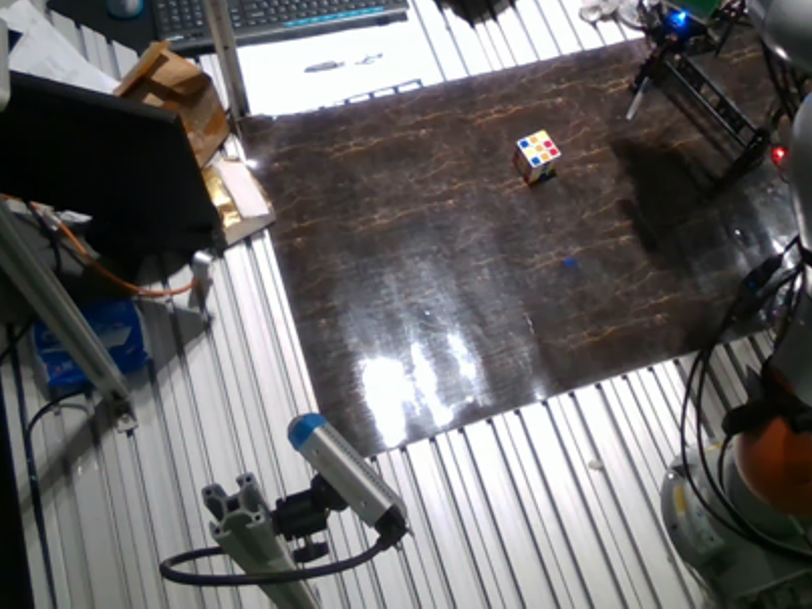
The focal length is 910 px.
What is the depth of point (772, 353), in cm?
98.1
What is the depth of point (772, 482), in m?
0.961
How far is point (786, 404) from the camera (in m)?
0.941
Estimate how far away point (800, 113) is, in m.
0.817
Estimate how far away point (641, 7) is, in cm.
132.9
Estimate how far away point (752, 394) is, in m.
0.988
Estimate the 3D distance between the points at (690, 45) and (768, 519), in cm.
70.1
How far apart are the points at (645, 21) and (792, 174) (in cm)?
58.7
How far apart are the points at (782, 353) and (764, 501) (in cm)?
16.0
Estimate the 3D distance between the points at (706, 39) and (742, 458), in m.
0.630
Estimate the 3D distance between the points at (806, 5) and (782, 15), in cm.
2.6
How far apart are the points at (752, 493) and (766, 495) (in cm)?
1.5
